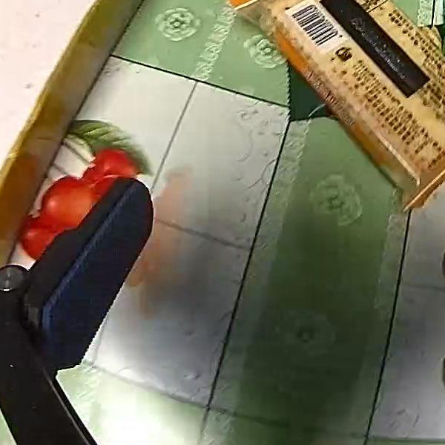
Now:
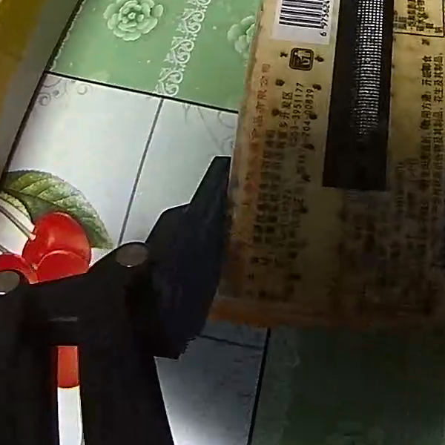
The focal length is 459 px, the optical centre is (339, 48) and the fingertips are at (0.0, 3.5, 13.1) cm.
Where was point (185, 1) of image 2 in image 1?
[216, 19]
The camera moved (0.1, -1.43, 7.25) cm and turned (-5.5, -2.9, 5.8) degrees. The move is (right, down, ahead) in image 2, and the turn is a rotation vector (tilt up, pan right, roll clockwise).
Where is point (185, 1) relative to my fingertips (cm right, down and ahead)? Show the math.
In image 1: (216, 19)
Lens distortion: small
With the camera's turn undone = (216, 19) rotated by (5.5, 2.9, -5.8) degrees = (235, -13)
Parallax in x = 235 - 185 = 50 px
Pixels from centre = 235 - 339 = -104 px
Depth = (focal length · move right - pixels from centre · move ahead) / parallax = (459 · 0.1 - (-104) · 7.25) / 50 = (45.9 - (-754)) / 50 = 799.9 / 50 = 16.0 cm
Right of the camera ≈ -5.6 cm
Down from the camera ≈ -1.7 cm
From the fingertips = (right, down, depth) - fingertips = (-5.6, -1.7, 16.0) - (0.0, 3.5, 13.1) = (-5.6, -5.2, 2.9) cm
Between the fingers? no
